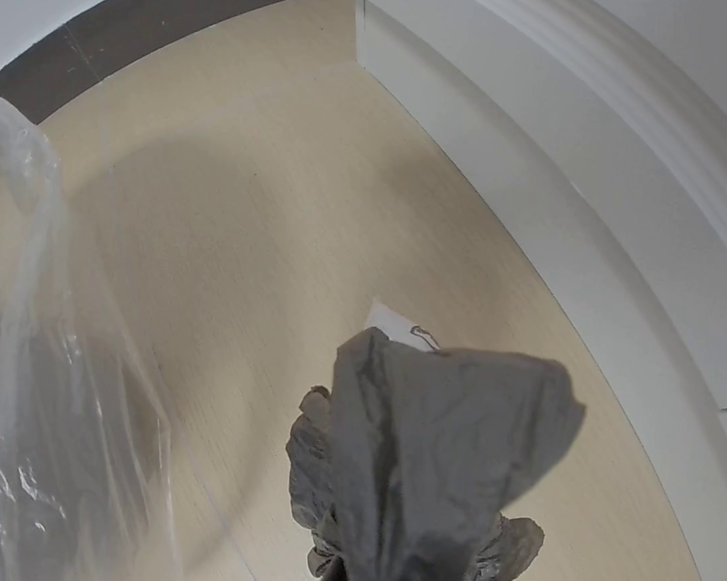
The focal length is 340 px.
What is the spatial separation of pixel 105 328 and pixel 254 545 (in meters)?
0.188

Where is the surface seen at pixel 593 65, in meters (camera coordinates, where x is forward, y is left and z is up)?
(0.111, -0.089, 0.094)

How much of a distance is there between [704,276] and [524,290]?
0.425 feet

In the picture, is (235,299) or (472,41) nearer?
(472,41)

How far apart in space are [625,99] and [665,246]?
0.205 ft

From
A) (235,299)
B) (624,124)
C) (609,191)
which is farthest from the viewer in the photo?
(235,299)

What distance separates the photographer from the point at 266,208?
0.848 feet

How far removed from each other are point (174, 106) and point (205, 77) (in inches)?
1.98

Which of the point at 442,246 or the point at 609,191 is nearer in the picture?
the point at 609,191

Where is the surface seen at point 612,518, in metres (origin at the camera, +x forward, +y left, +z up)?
(0.164, -0.167, -0.147)

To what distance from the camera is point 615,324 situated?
173 mm

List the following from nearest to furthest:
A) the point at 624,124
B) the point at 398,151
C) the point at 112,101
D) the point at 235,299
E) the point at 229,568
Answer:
the point at 624,124
the point at 229,568
the point at 235,299
the point at 398,151
the point at 112,101

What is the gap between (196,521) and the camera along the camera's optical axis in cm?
17.3

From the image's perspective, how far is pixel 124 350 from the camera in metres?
0.219

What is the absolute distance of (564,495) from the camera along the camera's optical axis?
0.173 meters

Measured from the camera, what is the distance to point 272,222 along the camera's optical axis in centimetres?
25.3

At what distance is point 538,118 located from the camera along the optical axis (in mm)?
154

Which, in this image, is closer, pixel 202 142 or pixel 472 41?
pixel 472 41

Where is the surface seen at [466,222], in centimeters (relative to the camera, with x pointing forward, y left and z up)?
(25.1, -7.5, 5.2)

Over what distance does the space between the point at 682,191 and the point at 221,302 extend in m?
0.256

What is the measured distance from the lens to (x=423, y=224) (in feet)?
0.820

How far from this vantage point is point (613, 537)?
0.519 feet

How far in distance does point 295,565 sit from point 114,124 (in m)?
0.441
